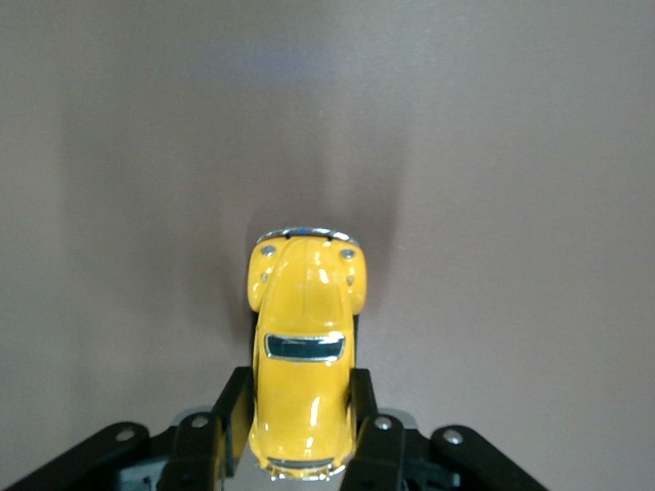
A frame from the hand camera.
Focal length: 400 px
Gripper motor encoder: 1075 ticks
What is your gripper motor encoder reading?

My gripper motor encoder reads 1075 ticks.

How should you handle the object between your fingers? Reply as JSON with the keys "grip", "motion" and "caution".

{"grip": "hold it gently but firmly by both sides", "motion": "move slowly and lower it level before letting go", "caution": "avoid scratching the glossy finish or squeezing too hard"}

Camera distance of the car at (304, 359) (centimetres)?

approximately 13.9 cm

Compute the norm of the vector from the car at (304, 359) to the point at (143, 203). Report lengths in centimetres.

approximately 8.9 cm

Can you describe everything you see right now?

A shiny yellow toy car with rounded fenders and silver trim sits between my two black gripper fingers. Behind it is a plain greyish surface with soft shadows, and nothing else is in view.

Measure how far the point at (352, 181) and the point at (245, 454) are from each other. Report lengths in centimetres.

approximately 13.6 cm

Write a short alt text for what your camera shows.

A yellow toy car between two black gripper fingers over a plain grey surface.

